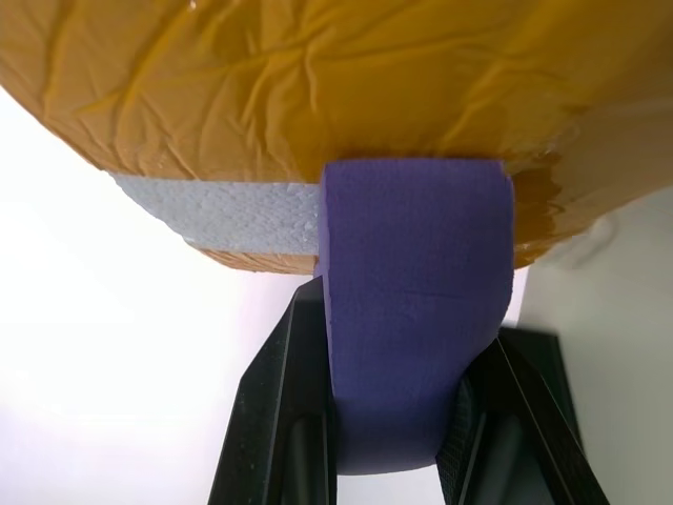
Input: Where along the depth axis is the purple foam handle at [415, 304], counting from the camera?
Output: Approx. 5.8cm
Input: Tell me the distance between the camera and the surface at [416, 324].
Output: Approx. 5.9cm
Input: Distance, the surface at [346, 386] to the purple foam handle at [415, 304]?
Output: Approx. 1.7cm
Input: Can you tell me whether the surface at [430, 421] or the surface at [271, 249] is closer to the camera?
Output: The surface at [430, 421]
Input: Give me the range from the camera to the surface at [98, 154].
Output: Approx. 6.7cm
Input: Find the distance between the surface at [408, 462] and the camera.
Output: Approx. 7.4cm
